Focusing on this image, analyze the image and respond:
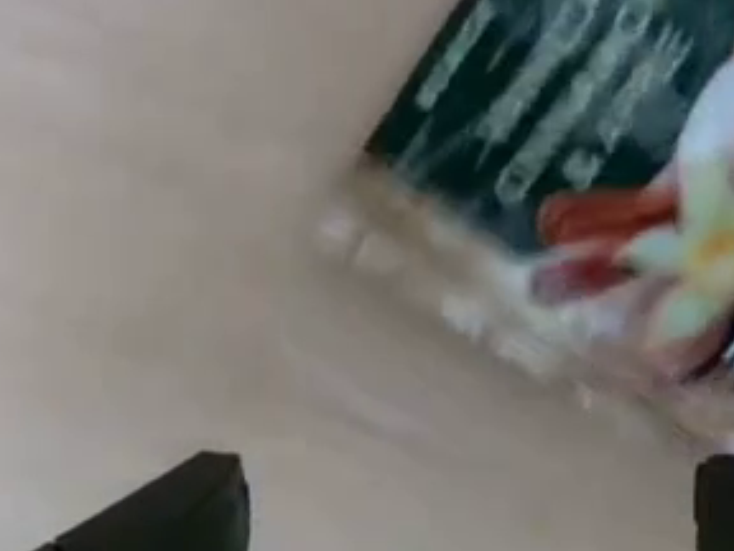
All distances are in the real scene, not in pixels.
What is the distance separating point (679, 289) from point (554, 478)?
3.4 cm

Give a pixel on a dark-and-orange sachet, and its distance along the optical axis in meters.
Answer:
(722, 149), 0.107 meters

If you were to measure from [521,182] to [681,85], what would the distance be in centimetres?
2.3

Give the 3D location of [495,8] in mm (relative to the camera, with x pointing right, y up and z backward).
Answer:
(16, 32, -101)

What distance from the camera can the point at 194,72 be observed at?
102 millimetres

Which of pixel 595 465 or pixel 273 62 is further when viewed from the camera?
pixel 595 465

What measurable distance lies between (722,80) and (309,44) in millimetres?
52

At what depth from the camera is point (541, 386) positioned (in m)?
0.117

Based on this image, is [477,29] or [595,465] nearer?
[477,29]

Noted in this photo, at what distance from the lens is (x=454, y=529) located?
12.5cm

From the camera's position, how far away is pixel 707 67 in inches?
4.07

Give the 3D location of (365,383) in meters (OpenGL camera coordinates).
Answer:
(0.000, -0.015, -0.115)

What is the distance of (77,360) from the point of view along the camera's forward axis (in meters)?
0.113

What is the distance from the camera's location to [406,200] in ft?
0.355

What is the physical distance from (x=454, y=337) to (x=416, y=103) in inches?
1.28

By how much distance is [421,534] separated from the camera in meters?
0.125

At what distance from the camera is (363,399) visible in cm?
11.6
